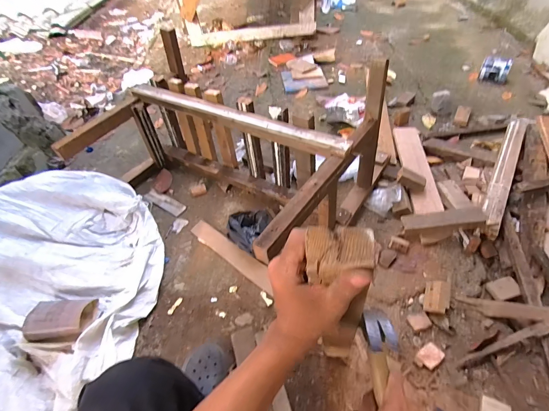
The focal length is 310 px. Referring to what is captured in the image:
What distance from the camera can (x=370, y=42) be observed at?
7.059 ft

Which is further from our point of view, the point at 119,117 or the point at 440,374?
the point at 119,117

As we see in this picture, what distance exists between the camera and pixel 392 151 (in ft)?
4.394

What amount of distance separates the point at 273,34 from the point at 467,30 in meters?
1.333

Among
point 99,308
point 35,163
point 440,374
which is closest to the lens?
point 440,374

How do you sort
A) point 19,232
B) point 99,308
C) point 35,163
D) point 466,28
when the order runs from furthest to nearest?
1. point 466,28
2. point 35,163
3. point 19,232
4. point 99,308

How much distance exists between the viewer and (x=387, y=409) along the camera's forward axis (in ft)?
1.287

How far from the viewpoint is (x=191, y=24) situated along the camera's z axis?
7.521 ft

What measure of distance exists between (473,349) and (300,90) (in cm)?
145.9

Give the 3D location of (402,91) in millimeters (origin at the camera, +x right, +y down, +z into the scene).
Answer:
(680, -611, 1657)

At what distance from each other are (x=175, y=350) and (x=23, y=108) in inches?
53.60

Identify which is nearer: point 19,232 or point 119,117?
point 19,232

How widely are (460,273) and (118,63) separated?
2.705m

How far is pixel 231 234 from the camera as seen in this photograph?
3.578ft

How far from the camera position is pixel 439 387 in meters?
0.756

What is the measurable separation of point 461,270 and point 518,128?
684 millimetres

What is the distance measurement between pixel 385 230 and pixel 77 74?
95.58 inches

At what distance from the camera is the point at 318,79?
1841mm

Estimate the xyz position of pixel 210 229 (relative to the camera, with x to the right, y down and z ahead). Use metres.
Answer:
(-0.238, 0.089, 1.157)

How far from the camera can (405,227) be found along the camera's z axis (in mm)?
1047

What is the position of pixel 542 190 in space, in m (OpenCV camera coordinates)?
(0.893, -0.049, 1.036)

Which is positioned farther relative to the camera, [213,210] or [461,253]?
[213,210]

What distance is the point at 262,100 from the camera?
1756 mm
